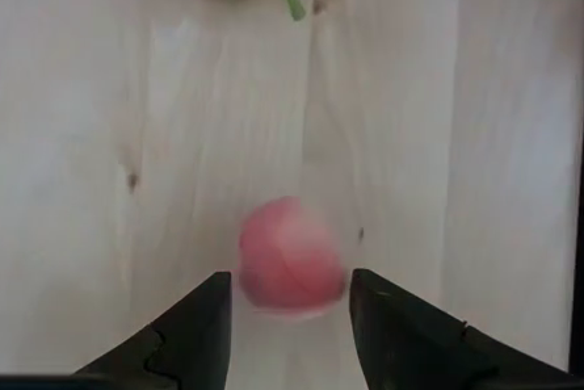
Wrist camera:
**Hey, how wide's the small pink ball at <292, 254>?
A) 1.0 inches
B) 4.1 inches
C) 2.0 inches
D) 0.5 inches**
A) 1.0 inches

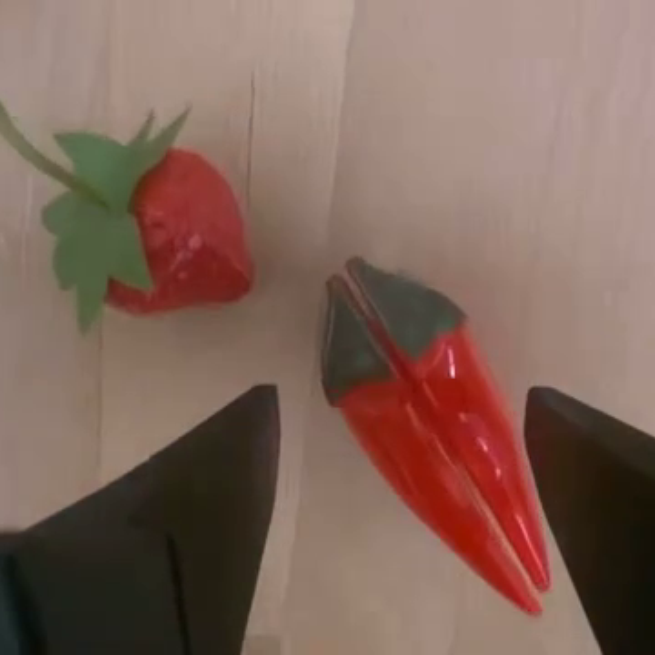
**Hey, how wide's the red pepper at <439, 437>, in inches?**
1.1 inches

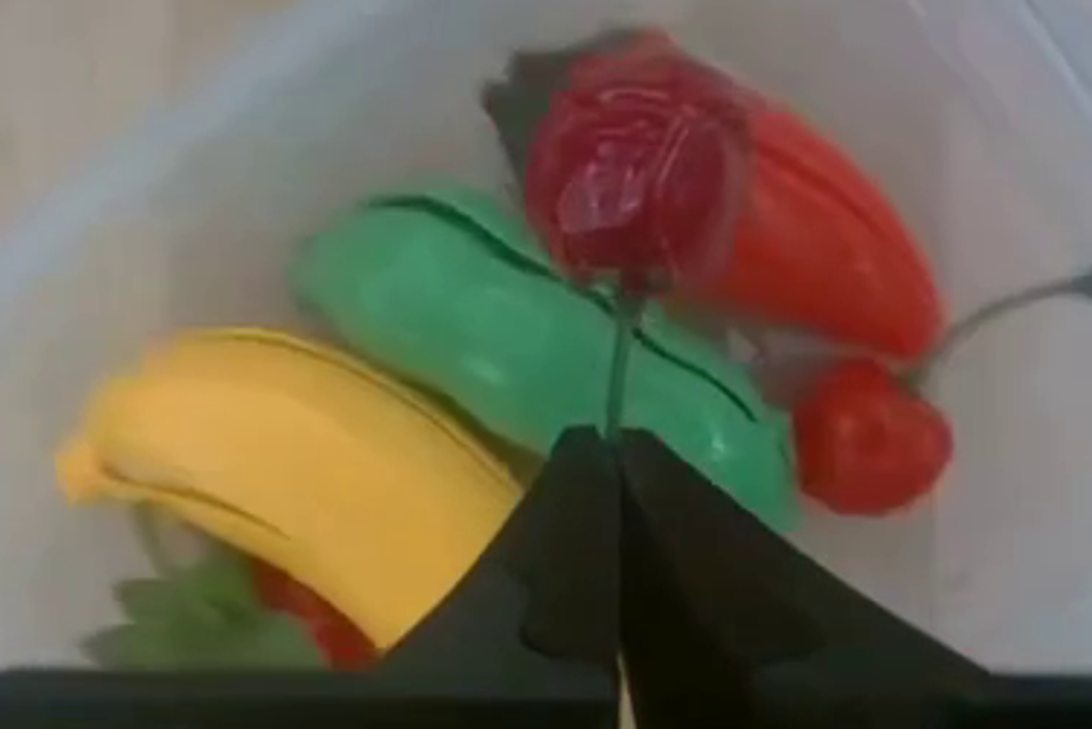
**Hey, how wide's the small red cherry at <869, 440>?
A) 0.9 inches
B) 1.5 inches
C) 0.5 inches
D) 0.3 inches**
A) 0.9 inches

